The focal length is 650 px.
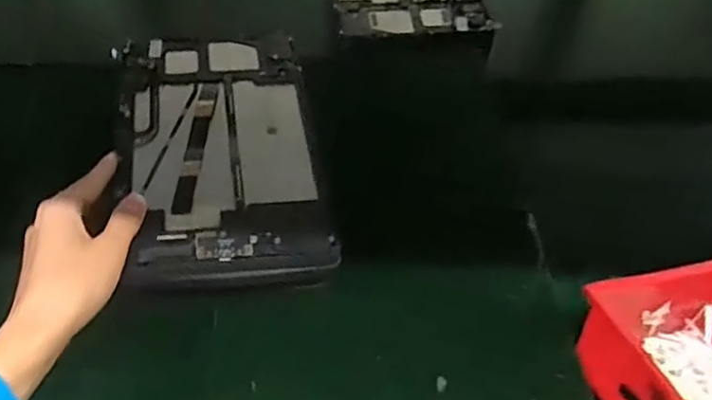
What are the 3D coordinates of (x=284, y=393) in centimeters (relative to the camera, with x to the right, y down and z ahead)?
(-4.9, 12.6, 42.0)

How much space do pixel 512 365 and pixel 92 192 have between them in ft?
0.96

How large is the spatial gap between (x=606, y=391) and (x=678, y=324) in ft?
0.27

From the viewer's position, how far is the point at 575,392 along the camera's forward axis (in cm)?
43.8

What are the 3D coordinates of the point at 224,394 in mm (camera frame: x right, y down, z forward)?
(-87, 126, 410)

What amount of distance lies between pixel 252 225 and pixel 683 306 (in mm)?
286

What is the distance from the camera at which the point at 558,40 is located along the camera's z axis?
0.93m

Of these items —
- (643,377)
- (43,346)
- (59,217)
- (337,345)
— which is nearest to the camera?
(43,346)

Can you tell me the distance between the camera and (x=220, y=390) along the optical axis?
0.41 meters

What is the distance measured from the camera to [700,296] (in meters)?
0.47

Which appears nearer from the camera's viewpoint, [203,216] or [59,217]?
[59,217]

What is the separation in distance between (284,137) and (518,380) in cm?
23.0

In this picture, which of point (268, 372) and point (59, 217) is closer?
point (59, 217)

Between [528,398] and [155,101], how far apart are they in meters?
0.34

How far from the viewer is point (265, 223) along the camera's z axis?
434mm

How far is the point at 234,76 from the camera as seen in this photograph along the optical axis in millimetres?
524

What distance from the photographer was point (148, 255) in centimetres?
40.5

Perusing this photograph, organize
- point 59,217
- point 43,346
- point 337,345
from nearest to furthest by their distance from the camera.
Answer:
point 43,346
point 59,217
point 337,345

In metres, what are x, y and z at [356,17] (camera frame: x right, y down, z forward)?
(-0.004, -0.187, 0.672)

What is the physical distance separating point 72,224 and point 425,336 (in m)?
0.24

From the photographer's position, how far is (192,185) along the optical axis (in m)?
0.45

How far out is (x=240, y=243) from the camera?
421 millimetres
